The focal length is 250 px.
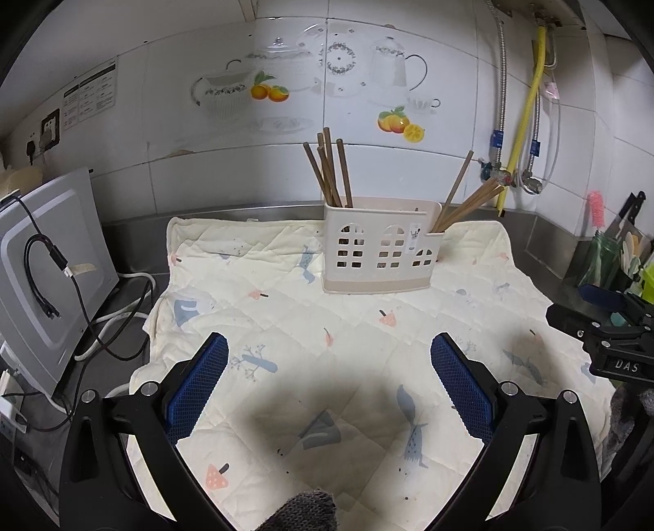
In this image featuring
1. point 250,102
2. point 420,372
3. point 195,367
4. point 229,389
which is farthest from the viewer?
point 250,102

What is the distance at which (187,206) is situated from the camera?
0.419 m

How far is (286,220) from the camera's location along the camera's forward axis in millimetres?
439

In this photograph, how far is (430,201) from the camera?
40.3 cm

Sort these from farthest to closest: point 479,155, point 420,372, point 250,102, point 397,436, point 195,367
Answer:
point 479,155 → point 250,102 → point 420,372 → point 397,436 → point 195,367

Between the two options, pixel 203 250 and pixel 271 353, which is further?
pixel 203 250

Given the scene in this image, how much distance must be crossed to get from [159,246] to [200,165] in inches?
7.21

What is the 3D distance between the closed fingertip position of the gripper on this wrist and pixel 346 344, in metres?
0.198

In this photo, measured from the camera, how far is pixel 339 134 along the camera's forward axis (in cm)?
40.6

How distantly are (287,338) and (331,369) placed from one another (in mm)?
73

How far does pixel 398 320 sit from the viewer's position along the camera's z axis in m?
0.352

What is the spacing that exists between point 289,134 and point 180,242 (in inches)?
10.70

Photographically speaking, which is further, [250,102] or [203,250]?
[203,250]

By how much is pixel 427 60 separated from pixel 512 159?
0.315 m

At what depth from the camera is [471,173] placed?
1.588 ft

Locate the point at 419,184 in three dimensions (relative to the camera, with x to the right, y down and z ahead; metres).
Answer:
(0.186, -0.164, 0.480)

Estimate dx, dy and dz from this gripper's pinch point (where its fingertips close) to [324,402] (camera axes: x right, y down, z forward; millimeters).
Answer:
(-5, 114, 112)

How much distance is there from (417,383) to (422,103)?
0.475 m

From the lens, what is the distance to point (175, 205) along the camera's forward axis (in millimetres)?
411

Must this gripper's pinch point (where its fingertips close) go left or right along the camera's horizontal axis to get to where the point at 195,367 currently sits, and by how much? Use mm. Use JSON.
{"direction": "left", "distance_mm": 49}

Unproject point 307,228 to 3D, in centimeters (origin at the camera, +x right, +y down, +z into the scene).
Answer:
(-3.9, -6.2, 44.0)

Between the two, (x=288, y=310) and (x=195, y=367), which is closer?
(x=195, y=367)

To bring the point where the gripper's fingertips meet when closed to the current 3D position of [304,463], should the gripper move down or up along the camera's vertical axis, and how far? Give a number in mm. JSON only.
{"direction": "down", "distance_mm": 150}

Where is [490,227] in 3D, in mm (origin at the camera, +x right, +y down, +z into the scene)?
(392, -90, 521)

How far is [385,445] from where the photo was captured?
7.72 inches

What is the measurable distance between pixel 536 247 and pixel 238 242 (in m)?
0.792

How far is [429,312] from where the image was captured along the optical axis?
37.0cm
